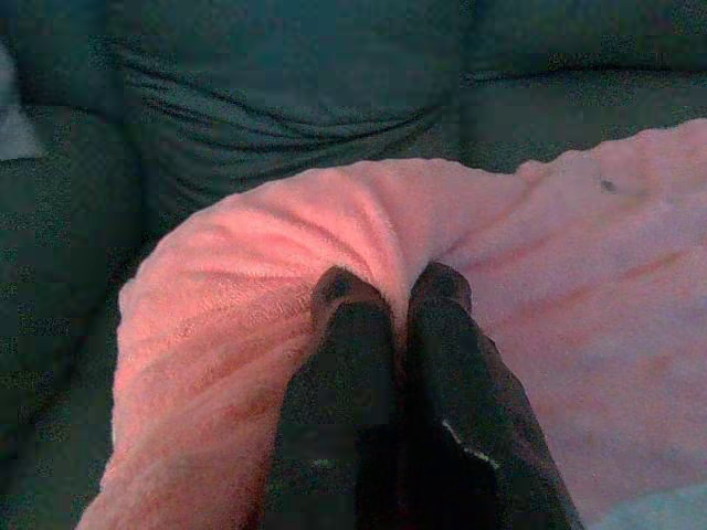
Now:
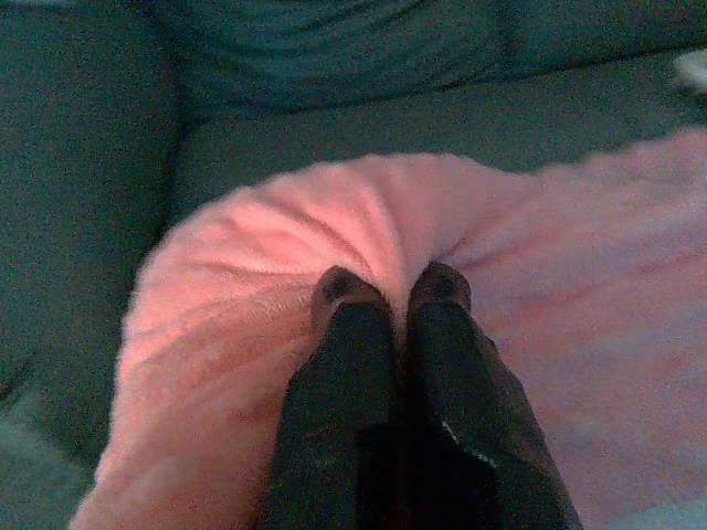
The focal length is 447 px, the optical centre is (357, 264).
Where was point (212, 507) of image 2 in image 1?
on the gripper
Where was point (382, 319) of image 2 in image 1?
on the gripper
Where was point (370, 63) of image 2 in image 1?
hidden
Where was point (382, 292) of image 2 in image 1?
moved
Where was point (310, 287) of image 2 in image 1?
moved
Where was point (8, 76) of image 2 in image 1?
out of view
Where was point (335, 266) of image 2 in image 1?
moved
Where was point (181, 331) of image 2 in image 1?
moved
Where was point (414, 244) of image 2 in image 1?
moved
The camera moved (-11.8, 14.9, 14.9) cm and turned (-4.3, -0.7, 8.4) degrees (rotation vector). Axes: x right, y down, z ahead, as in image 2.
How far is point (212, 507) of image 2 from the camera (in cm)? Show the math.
In image 1: it moves with the camera, so can't triangulate
Depth ~ 5.8 cm
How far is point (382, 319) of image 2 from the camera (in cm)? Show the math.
In image 1: it moves with the camera, so can't triangulate
Depth ~ 7.5 cm
